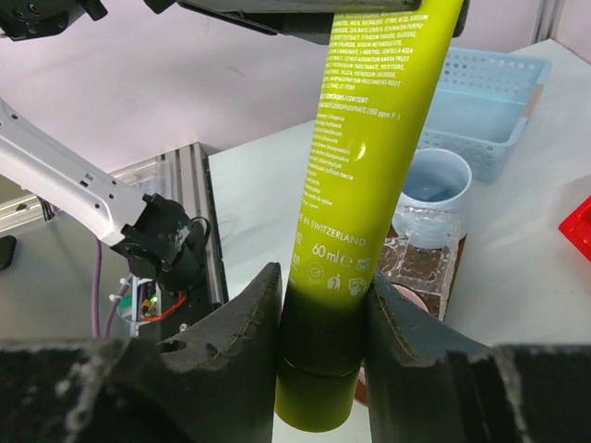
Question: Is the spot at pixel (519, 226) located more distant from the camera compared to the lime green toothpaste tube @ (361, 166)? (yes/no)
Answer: Yes

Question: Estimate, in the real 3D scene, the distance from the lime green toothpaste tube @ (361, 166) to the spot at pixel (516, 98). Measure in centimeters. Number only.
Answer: 67.8

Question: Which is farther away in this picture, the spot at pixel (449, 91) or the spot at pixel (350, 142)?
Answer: spot at pixel (449, 91)

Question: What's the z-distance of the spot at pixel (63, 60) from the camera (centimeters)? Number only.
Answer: 64.8

